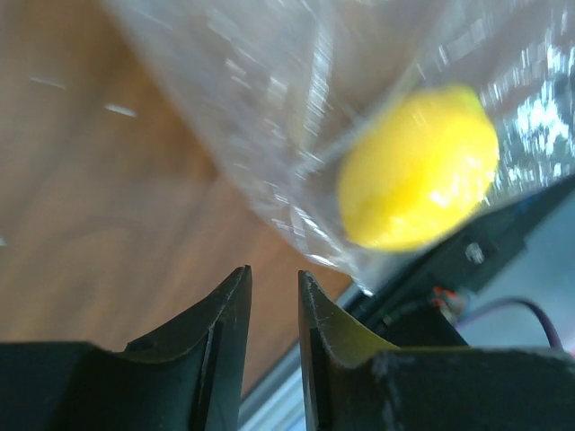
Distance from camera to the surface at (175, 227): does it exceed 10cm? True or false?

True.

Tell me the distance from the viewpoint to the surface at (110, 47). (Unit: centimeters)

12.9cm.

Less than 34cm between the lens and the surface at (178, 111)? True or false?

True.

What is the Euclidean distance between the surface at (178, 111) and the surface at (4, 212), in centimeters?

8.7cm.

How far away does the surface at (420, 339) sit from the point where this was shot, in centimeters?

26.3cm.

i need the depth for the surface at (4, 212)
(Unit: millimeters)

150mm.

